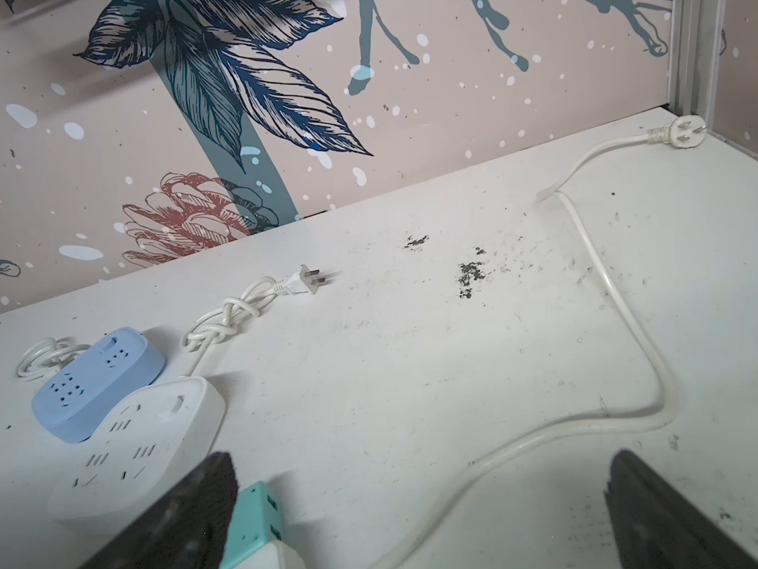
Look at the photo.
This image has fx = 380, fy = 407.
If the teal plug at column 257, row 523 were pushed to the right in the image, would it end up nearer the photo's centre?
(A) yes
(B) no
A
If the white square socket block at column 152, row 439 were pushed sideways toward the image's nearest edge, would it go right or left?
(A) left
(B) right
A
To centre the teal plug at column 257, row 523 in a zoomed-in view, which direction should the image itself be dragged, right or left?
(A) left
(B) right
B
